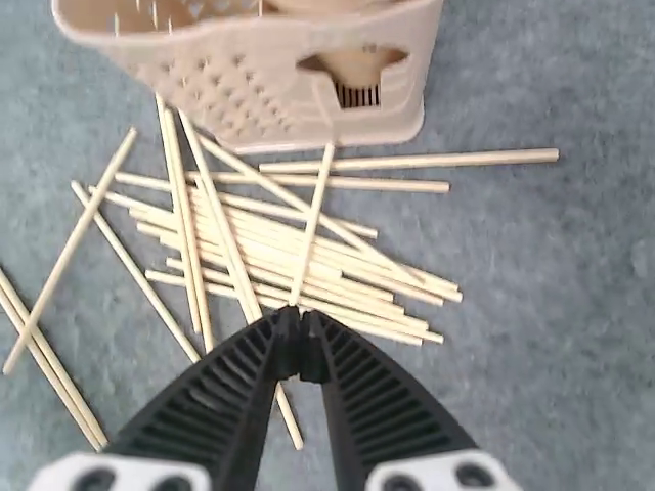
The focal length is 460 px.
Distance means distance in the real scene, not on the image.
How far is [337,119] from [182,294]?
0.161 m

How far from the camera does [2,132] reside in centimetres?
34.9

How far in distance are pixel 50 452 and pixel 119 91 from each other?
262mm

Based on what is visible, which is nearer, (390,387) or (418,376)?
(390,387)

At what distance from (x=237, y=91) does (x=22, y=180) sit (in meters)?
0.222

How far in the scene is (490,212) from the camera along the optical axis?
0.299 meters

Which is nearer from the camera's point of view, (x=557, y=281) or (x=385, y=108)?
(x=385, y=108)

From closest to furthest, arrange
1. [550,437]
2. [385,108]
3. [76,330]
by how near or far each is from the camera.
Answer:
[385,108] → [550,437] → [76,330]

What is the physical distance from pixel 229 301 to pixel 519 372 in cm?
19.3

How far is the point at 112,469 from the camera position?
0.238 ft

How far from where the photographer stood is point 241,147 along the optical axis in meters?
0.318

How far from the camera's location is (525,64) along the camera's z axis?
305mm

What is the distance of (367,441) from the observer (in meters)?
0.086

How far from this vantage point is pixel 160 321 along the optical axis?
1.051ft

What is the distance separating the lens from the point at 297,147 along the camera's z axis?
31.7cm

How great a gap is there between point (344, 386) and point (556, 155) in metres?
0.252

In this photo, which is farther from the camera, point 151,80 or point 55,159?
point 55,159

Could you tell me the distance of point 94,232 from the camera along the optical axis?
33.2cm

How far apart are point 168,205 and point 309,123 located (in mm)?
124

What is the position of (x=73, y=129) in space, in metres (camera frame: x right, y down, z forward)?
(-0.196, -0.086, 0.342)

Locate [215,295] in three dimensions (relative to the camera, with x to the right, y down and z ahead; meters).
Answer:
(-0.084, 0.034, 0.317)

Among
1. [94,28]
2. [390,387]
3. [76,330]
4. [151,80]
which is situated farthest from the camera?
[76,330]

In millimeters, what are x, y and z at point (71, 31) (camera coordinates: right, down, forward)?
(-98, -79, 170)
